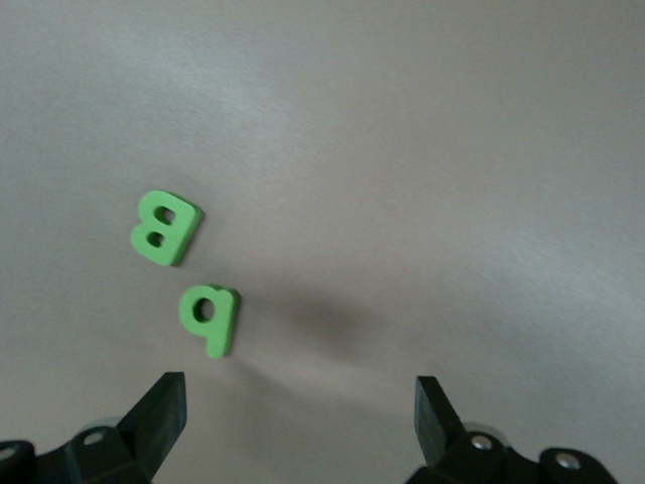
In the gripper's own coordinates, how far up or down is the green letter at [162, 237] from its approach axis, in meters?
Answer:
0.065 meters up.
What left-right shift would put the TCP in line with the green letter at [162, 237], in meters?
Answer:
0.065 meters left.
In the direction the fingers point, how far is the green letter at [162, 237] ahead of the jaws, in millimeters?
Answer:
22 millimeters.
